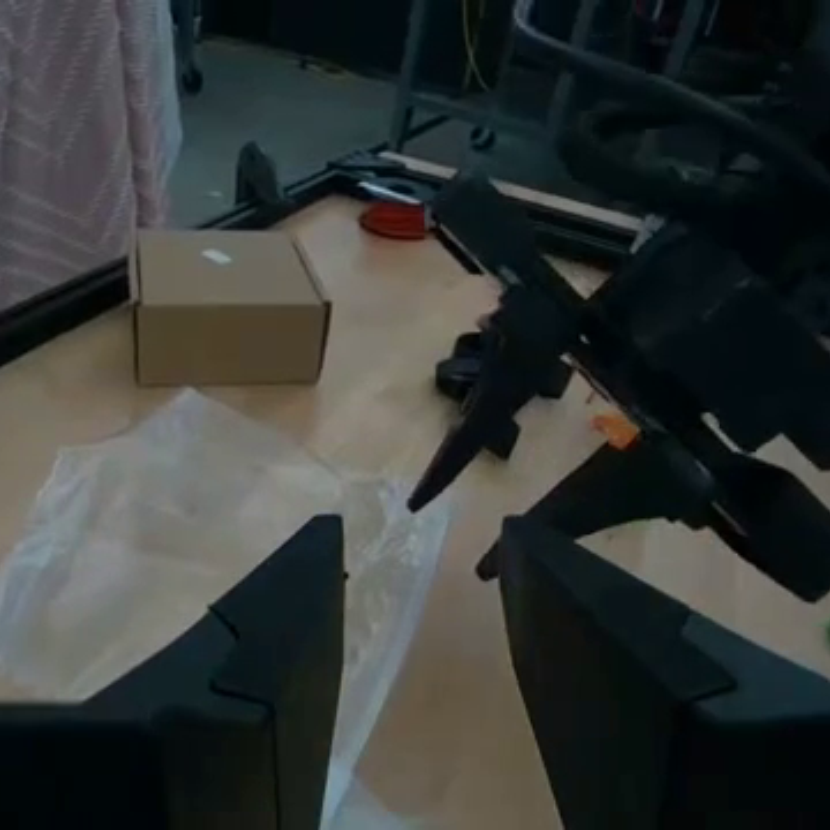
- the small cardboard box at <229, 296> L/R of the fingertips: left
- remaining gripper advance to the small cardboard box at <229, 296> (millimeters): 300
